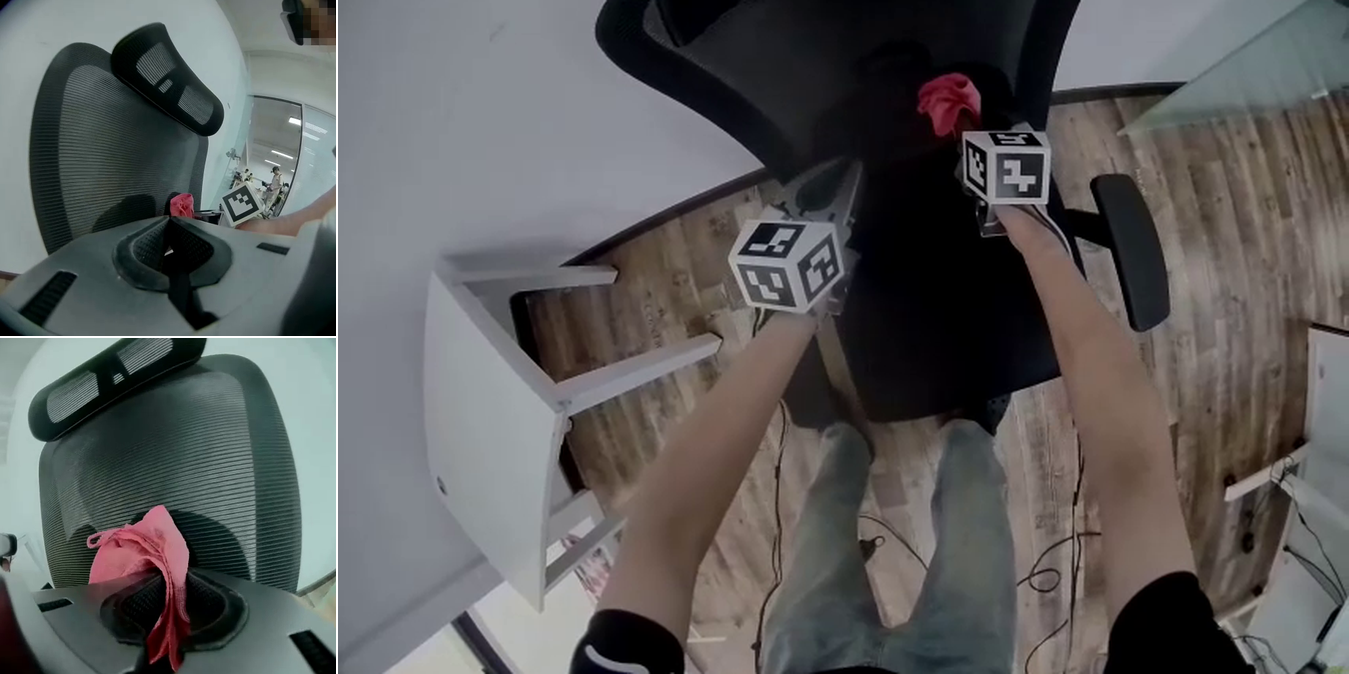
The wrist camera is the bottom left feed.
1. Calculate the distance from the spot at (273, 513) to the spot at (265, 506). Use inches.
0.5 inches or so.
2. How far does the pink cloth located at (152, 554) sit from the spot at (183, 435), in inches?
I'd say 5.2 inches.
3. The spot at (212, 439) from the spot at (250, 539), distance, in inches?
They're about 4.5 inches apart.
4. Let me know whether the pink cloth located at (152, 554) is farther from the camera than 2 inches.
yes
5. The spot at (224, 438) to the spot at (201, 432), how far, in inches?
~1.0 inches
6. In this picture, how far from the camera is the spot at (201, 432), in inches?
The camera is 4.5 inches from the spot at (201, 432).
7. Say the depth of the spot at (224, 438). Use inches.
Estimated at 4.2 inches.
